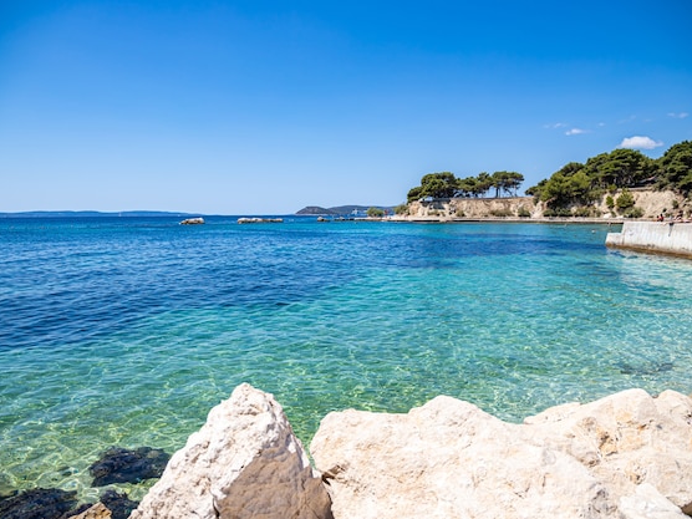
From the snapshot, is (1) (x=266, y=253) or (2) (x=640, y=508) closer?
(2) (x=640, y=508)

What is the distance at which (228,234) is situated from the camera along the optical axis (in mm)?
68007

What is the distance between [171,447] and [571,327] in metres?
11.0

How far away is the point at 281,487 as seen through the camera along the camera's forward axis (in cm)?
285

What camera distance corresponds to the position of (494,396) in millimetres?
7505

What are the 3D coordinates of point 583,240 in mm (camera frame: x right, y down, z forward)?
(25409, -1984, 42993)

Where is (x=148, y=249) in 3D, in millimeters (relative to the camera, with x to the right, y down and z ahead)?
(-18852, -939, 38655)

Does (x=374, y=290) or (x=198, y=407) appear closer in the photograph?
(x=198, y=407)

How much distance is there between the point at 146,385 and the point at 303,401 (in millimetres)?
3195

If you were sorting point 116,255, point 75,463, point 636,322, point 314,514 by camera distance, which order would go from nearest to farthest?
point 314,514, point 75,463, point 636,322, point 116,255

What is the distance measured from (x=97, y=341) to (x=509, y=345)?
10.7 m

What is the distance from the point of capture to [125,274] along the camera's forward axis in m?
22.1

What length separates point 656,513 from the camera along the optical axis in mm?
2707

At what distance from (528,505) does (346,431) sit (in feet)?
5.33

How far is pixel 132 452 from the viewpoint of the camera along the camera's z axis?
5.76m

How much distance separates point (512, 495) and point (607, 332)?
34.9 ft

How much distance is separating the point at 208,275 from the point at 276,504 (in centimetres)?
2046

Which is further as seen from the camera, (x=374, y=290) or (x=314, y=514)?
(x=374, y=290)

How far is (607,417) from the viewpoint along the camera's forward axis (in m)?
4.34

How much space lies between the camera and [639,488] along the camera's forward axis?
304 centimetres

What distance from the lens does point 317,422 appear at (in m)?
6.63

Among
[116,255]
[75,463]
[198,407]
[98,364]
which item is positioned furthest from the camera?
[116,255]

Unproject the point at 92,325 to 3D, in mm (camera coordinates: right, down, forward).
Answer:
(-7539, 1969, 12049)
